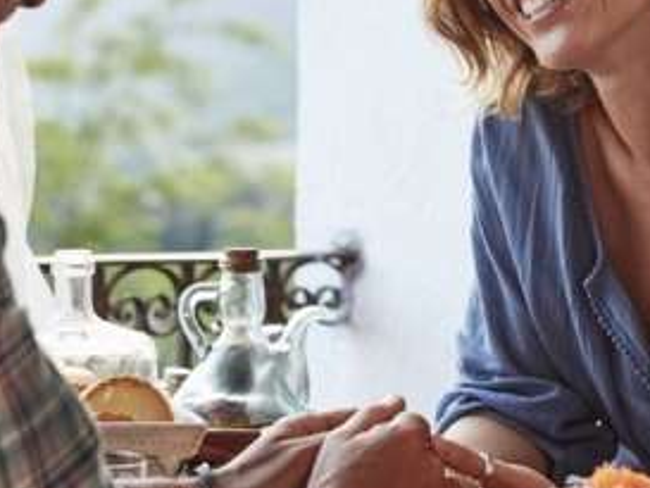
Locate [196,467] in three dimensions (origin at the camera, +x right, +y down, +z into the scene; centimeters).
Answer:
(-12, 21, 209)

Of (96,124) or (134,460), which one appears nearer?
(134,460)

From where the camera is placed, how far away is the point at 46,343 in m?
2.21

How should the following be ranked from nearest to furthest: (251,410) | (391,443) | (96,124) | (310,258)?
(391,443)
(251,410)
(310,258)
(96,124)

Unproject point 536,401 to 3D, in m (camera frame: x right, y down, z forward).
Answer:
(0.22, 0.16, 2.25)

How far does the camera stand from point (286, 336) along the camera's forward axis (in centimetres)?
225

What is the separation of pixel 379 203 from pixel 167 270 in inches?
21.5

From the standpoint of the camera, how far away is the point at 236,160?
51.6 feet

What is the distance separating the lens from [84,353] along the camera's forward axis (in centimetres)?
220

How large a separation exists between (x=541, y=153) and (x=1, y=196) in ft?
3.16

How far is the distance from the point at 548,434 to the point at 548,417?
2 cm

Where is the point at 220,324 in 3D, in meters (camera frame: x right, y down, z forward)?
(-0.11, 0.08, 2.26)

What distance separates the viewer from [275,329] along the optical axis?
2.35 meters

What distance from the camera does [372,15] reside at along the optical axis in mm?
4798

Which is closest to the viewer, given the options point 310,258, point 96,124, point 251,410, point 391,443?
point 391,443

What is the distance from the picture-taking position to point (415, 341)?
487 centimetres

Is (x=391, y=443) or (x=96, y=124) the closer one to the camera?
(x=391, y=443)

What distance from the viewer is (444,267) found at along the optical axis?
187 inches

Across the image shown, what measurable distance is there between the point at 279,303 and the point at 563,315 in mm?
2614

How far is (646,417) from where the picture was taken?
87.6 inches

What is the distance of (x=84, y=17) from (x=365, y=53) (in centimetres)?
1044

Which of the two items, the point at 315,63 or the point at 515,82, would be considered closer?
the point at 515,82

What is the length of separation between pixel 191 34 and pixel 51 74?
1.01 metres
